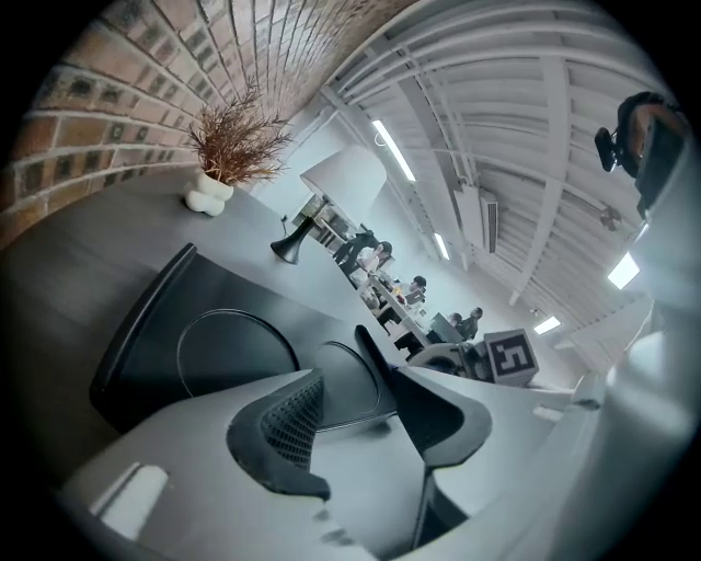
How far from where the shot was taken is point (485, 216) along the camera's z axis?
2090 mm

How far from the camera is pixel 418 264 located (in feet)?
14.914

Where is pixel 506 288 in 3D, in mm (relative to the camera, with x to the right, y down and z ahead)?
(3928, 179, 3373)

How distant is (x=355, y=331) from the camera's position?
24.5cm

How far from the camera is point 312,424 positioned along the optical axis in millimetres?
87

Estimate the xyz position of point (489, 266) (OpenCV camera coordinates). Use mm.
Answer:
(3404, -380, 3494)

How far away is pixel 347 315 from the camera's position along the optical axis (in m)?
0.478

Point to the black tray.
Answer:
[152, 352]

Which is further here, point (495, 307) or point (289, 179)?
point (495, 307)

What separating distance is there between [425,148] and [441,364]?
9.660 feet

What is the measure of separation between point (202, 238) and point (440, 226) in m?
4.334

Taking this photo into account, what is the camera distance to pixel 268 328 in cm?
12.7

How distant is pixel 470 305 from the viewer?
12.188 ft

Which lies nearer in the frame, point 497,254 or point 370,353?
point 370,353

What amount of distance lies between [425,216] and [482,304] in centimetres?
269.7

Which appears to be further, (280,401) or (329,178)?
(329,178)

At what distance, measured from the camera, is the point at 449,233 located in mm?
3568

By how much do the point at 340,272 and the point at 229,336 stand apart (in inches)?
28.70
